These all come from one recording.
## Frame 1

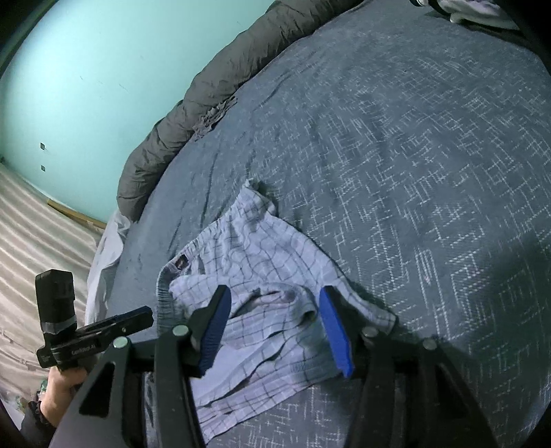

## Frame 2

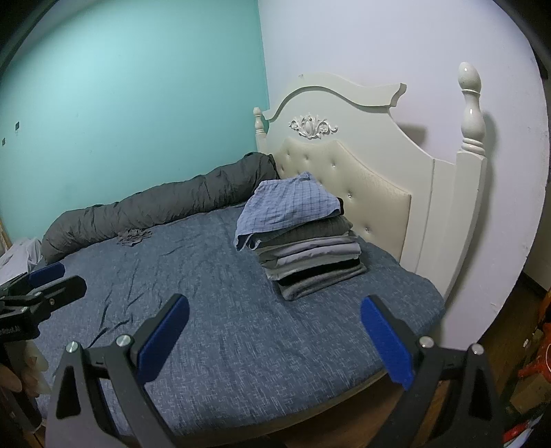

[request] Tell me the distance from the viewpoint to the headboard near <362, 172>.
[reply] 62.9 centimeters or so.
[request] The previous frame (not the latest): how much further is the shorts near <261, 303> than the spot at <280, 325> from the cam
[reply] 2.2 centimeters farther.
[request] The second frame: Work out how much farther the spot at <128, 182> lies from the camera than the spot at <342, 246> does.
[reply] 72.0 centimeters.
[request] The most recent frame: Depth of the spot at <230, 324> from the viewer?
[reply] Maybe 49.2 centimeters.
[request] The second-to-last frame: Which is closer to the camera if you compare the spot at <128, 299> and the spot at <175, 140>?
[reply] It looks like the spot at <128, 299> is nearer.
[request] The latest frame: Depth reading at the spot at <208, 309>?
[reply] 55.1 centimeters or so.
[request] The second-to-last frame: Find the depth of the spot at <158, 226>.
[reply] I'd say 54.6 centimeters.
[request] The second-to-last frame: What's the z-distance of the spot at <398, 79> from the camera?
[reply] Approximately 14.9 centimeters.
